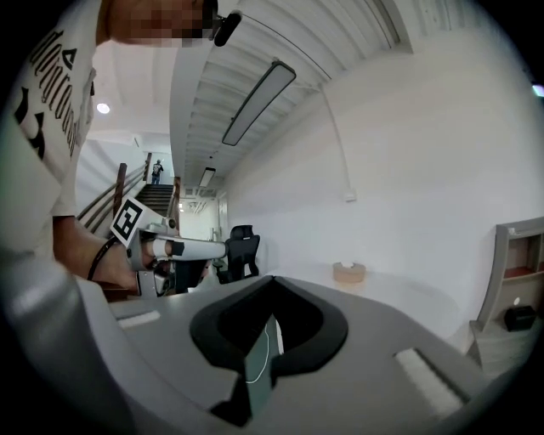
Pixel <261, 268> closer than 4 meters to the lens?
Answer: yes
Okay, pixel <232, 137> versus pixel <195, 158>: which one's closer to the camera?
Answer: pixel <232, 137>
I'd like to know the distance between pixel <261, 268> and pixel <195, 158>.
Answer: around 2.64 meters
